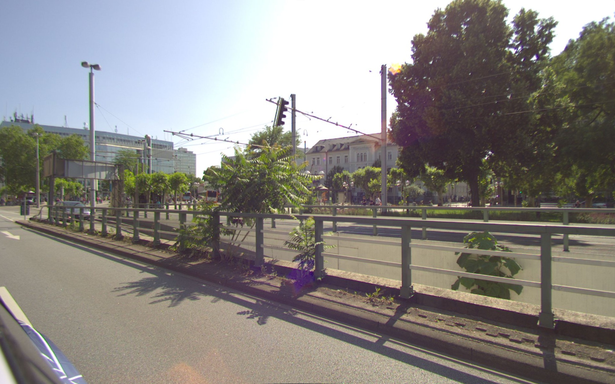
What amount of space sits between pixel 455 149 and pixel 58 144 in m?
85.0

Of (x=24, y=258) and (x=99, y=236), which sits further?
(x=99, y=236)

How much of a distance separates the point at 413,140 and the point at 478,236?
55.2 feet

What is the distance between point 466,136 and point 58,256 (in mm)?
20368

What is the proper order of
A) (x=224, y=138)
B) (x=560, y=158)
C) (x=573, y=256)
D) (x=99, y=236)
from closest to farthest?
(x=573, y=256) < (x=99, y=236) < (x=224, y=138) < (x=560, y=158)

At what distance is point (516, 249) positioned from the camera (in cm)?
701

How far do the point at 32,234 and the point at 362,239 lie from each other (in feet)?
45.0

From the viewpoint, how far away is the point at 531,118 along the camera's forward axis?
17553 millimetres

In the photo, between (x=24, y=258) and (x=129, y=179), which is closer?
(x=24, y=258)

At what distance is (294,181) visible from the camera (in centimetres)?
676

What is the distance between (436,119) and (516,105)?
4.13 m

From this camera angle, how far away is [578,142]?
25.8 m

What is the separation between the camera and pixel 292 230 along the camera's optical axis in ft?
37.7

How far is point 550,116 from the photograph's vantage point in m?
19.3

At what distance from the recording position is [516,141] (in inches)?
682

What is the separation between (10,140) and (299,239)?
86800 mm

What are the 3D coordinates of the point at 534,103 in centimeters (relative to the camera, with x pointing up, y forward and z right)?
(470, 1764, 1279)

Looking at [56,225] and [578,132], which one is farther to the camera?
[578,132]

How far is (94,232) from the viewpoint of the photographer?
41.2 ft

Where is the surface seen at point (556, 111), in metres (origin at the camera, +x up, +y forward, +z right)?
(4.66, 19.19, 15.25)

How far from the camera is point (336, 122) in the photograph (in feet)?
56.3

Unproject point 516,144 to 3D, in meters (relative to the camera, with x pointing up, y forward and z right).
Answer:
(2.50, 17.58, 11.75)

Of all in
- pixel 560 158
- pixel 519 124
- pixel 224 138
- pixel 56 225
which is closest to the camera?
pixel 56 225
